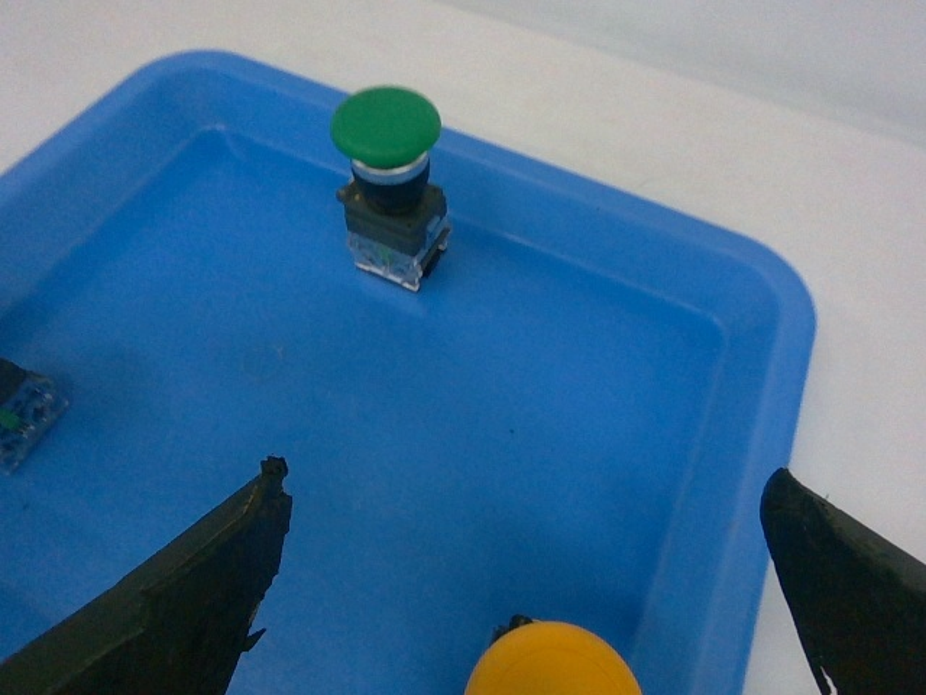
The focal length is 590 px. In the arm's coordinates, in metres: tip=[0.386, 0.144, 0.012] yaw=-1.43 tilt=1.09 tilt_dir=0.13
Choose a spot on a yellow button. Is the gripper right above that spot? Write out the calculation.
Yellow button: at (553, 659)
Spot straight below the gripper: (493, 605)
Error right in the image ≈ 0.008 m
Error up in the image ≈ -0.022 m
Image right, in the arm's axes = (cos(yaw), sin(yaw)) = (cos(-1.43), sin(-1.43)) = (0.140, -0.990)
Image up, in the arm's axes = (-sin(yaw), cos(yaw)) = (0.990, 0.140)
Move = error right · image right + error up · image up = 0.008 · (0.140, -0.990) + (-0.022) · (0.990, 0.140) = (-0.021, -0.011) m
New position = tip + move = (0.386, 0.144) + (-0.021, -0.011) = (0.365, 0.133) m
Length of the move = √((-0.021)² + (-0.011)²) = 0.024 m
Lined up (within 0.02 m)? 0.024 ≥ 0.02, so no
